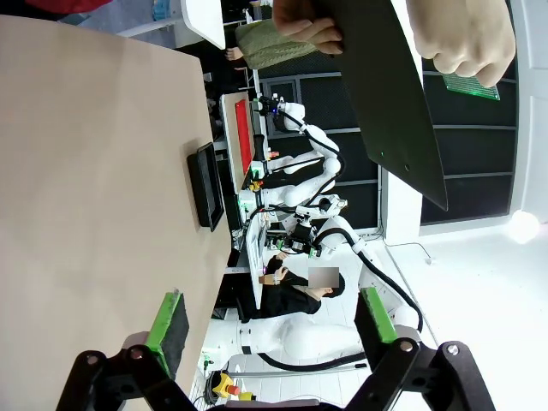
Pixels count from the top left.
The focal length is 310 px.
**depth of the spot at (169, 77)
Measure in centimetres. Leave out the unit.**
54.5

**Estimate the camera's range to the spot at (63, 92). Measure in centimetres. Leave out the unit.**
24.5

**What is the distance between the camera and the spot at (430, 300)? Measure in centimetres. Leave out the unit.**
361.0

